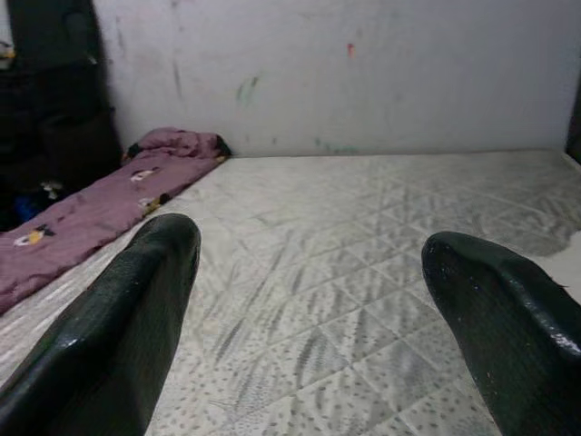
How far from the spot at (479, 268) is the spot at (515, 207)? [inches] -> approximately 40.1 in
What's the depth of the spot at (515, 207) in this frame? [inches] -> approximately 37.1 in
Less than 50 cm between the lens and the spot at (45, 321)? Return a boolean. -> false
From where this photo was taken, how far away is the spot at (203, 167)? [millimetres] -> approximately 1463 mm
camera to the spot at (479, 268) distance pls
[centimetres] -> approximately 7.6 cm
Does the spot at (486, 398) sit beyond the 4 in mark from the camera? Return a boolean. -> false
